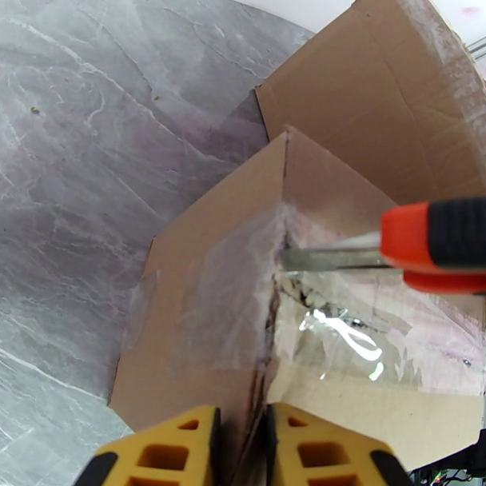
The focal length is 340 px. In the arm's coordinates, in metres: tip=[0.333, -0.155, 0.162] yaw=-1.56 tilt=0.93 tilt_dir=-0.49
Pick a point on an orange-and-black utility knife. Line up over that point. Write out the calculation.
Orange-and-black utility knife: at (477, 241)
Going straight down, the gripper lands at: (254, 415)
Offset right in the image ≈ -0.001 m
Offset up in the image ≈ 0.035 m
Image right, in the arm's axes = (cos(yaw), sin(yaw)) = (cos(-1.56), sin(-1.56)) = (0.011, -1.000)
Image up, in the arm's axes = (-sin(yaw), cos(yaw)) = (1.000, 0.011)
Move = offset right · image right + offset up · image up = -0.001 · (0.011, -1.000) + 0.035 · (1.000, 0.011) = (0.035, 0.001) m
Goal = tip + move = (0.333, -0.155) + (0.035, 0.001) = (0.368, -0.154) m
Length of the move = √(0.035² + 0.001²) = 0.035 m
Lined up before moving (within 0.02 m)? 0.035 ≥ 0.02, so no
